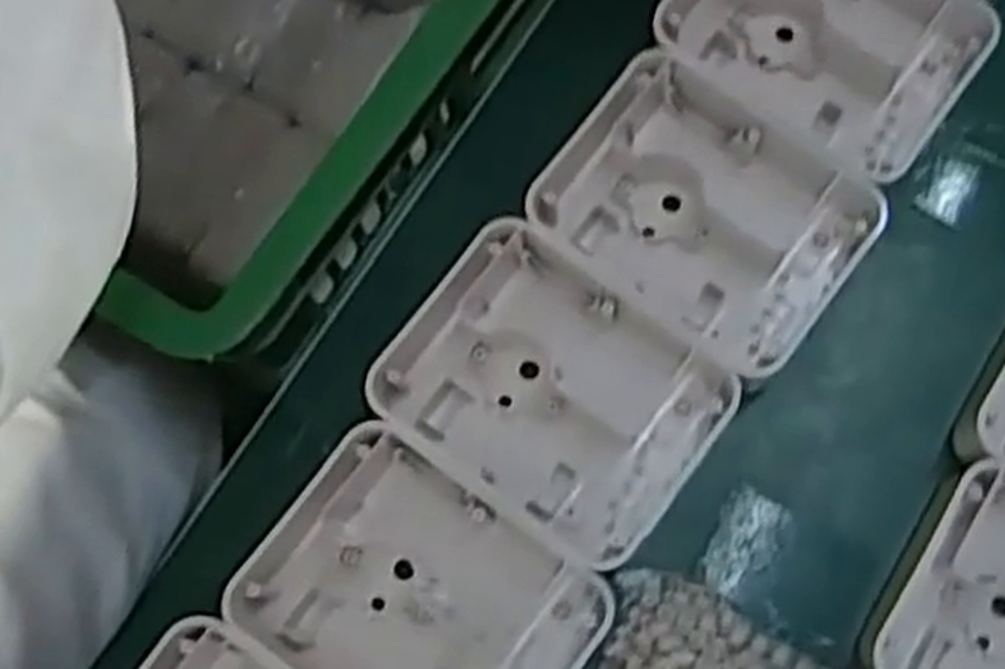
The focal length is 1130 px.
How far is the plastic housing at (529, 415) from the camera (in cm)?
47.2
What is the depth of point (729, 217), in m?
0.47
